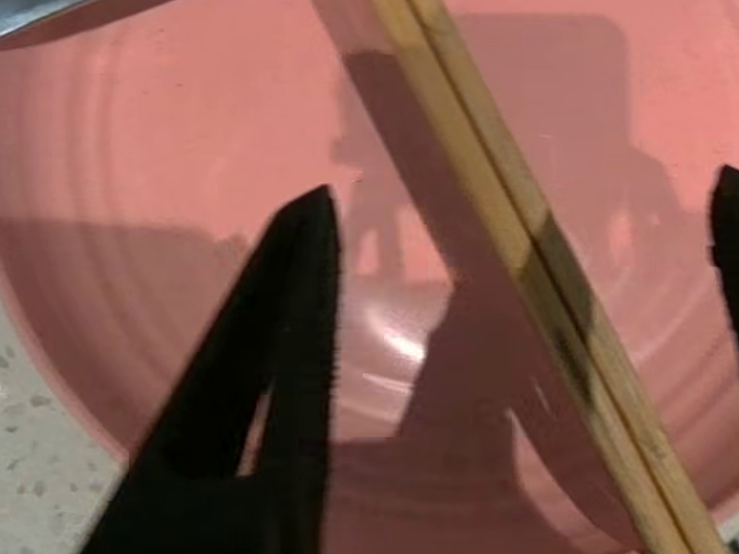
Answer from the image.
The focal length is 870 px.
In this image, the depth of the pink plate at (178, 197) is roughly 180 mm.
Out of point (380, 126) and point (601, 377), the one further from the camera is point (380, 126).
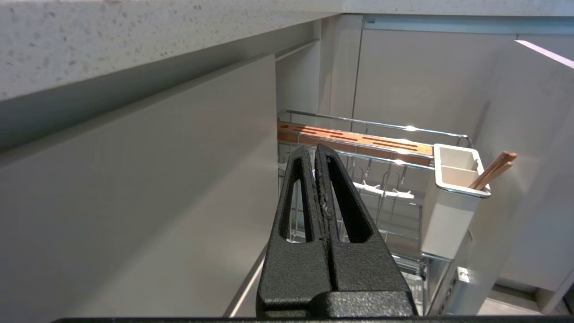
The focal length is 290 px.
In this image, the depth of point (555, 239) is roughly 761 mm.
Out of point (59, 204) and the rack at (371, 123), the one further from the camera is the rack at (371, 123).
